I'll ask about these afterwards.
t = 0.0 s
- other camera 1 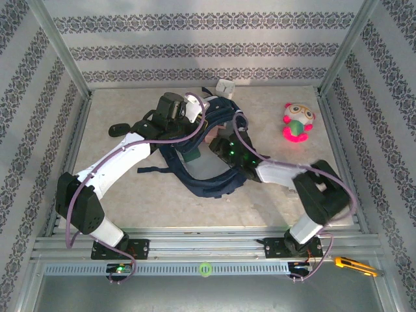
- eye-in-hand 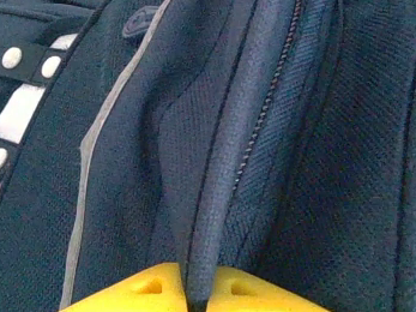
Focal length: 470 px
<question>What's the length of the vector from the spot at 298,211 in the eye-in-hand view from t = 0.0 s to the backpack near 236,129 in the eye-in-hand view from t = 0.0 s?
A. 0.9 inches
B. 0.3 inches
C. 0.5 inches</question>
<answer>A</answer>
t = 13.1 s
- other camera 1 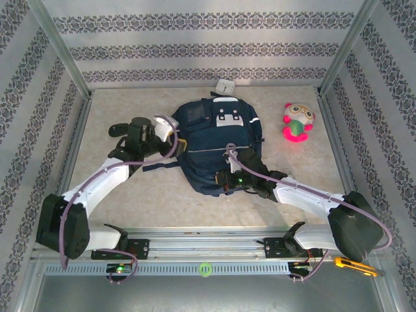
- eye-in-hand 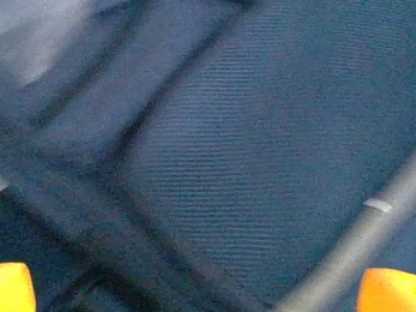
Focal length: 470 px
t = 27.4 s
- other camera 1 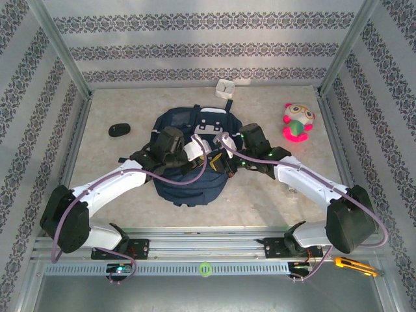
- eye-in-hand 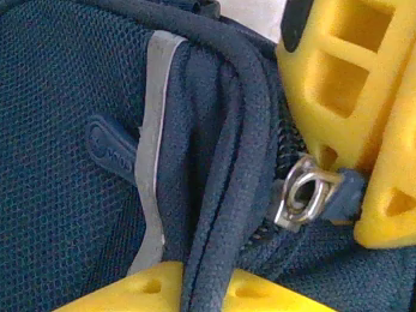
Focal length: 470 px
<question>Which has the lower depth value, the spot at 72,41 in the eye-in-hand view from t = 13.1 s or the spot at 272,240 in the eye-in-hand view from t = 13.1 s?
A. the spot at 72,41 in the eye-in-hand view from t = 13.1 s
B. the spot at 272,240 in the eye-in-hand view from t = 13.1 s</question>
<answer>B</answer>
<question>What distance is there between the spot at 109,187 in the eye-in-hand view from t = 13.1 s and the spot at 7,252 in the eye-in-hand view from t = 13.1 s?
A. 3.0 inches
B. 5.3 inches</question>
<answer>A</answer>
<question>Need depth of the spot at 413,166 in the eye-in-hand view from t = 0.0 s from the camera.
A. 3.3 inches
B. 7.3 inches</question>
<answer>A</answer>
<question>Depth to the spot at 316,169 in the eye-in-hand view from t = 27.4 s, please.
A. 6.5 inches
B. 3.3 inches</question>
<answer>B</answer>
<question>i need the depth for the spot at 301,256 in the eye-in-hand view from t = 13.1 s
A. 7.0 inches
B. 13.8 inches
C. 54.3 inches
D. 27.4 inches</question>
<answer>A</answer>
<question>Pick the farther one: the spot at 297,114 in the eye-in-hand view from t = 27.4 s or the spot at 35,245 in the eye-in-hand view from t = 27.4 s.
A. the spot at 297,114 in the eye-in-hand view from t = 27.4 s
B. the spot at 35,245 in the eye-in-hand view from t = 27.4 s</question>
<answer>B</answer>
